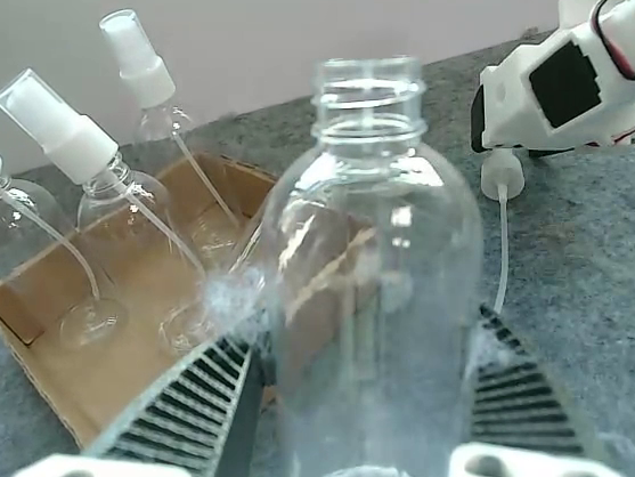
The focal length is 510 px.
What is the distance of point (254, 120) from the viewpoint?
43.5 cm

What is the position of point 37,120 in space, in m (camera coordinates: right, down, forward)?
(-0.101, -0.042, 0.182)

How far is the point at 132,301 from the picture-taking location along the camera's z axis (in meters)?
0.296

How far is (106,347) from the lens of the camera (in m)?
0.273

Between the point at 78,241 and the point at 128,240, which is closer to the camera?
the point at 128,240

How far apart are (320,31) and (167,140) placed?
0.208m

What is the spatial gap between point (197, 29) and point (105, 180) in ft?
0.787

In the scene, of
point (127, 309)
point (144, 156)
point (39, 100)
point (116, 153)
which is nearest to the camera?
point (39, 100)

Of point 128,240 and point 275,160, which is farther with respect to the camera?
point 275,160

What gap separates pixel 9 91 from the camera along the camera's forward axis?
6.95 inches

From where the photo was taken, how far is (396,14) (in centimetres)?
41.6

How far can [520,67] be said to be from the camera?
0.227m

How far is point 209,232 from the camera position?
327 mm

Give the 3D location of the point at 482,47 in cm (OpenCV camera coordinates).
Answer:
(14.0, -16.2, 44.5)

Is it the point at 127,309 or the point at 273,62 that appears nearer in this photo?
the point at 127,309

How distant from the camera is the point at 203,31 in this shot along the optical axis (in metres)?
0.401

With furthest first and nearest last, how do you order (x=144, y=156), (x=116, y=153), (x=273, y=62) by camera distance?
(x=273, y=62), (x=144, y=156), (x=116, y=153)

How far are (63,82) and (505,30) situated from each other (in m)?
0.367

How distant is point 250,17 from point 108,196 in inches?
9.77

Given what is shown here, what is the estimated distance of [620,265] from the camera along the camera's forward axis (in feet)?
0.818

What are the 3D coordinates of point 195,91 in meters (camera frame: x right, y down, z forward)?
(-0.103, -0.124, 0.432)

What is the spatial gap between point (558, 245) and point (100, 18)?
0.352 metres

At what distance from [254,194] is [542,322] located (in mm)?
171
